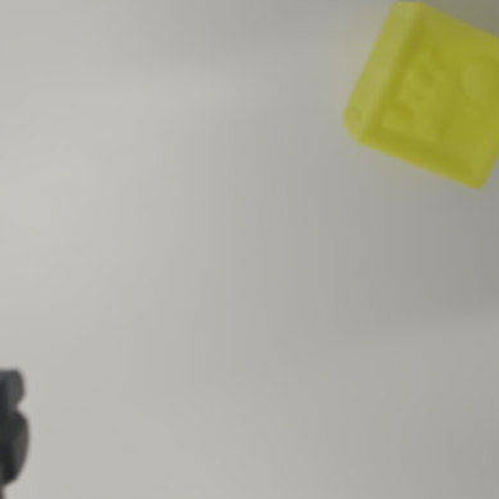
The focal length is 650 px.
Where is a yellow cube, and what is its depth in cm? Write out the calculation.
Location: (445, 88)
Edge pixels: (412, 161), (473, 27)
Apparent span = sqrt((473 - 412)^2 + (161 - 27)^2) = 147 px
Physical span: about 5.2 cm
Distance from the camera = focal length * physical span / apparent span = 650 * 5.2 / 147 = 23.0 cm
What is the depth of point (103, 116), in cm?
29.5
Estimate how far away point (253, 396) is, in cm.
34.2
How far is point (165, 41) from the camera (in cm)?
28.5
